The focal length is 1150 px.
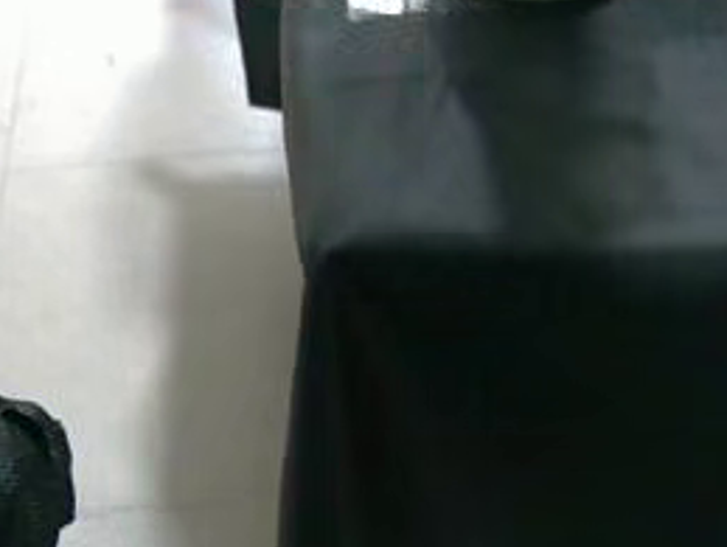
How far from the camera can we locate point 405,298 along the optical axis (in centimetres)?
24.7

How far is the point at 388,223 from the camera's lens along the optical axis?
25.0cm

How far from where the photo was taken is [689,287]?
24.5 centimetres

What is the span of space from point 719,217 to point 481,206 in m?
0.052

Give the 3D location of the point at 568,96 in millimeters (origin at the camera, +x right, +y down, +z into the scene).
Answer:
(50, -43, 285)

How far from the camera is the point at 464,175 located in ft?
0.860

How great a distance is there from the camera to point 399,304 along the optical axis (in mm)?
248

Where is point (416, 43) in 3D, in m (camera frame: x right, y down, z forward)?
(0.014, -0.060, 0.304)

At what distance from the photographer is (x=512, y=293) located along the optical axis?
0.247 meters

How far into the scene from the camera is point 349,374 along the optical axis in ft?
0.844

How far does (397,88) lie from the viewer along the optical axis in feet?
0.947

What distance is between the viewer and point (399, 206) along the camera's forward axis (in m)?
0.255

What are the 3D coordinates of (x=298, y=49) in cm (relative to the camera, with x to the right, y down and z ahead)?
(-1.7, -5.9, 30.7)
